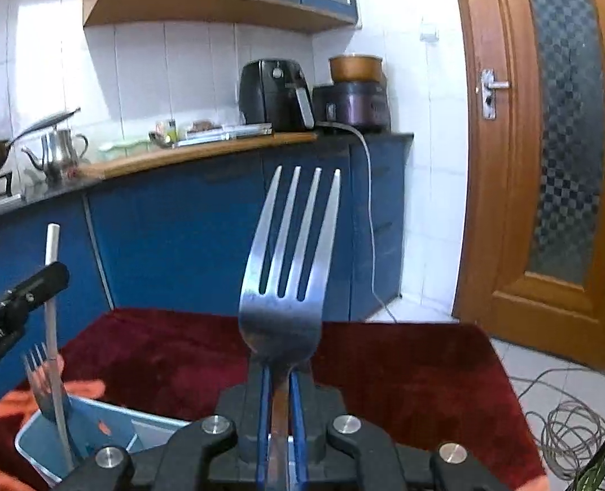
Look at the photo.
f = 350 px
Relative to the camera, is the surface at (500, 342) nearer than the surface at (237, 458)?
no
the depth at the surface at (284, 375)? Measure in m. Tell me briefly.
Somewhere near 0.11 metres.
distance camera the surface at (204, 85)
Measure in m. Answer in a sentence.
It's roughly 1.22 metres from the lens.
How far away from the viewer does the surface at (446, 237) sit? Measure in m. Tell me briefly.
About 1.41 metres.
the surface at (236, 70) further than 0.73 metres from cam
yes
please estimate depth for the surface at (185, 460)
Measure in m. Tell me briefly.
Roughly 0.06 metres.
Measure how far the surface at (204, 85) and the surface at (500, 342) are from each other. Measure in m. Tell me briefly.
Approximately 1.58 metres.
